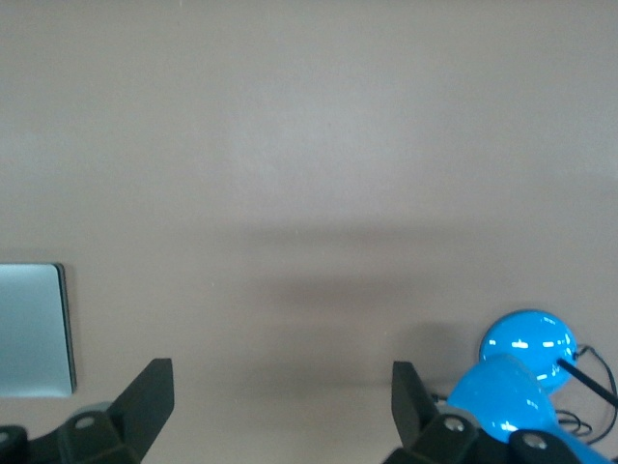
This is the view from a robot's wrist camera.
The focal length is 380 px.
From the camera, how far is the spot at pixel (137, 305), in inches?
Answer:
22.1 inches.
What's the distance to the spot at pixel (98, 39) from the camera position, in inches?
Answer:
20.1 inches.
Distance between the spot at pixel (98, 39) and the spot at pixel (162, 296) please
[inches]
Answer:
14.6 inches.
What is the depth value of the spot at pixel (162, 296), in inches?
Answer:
22.0 inches.
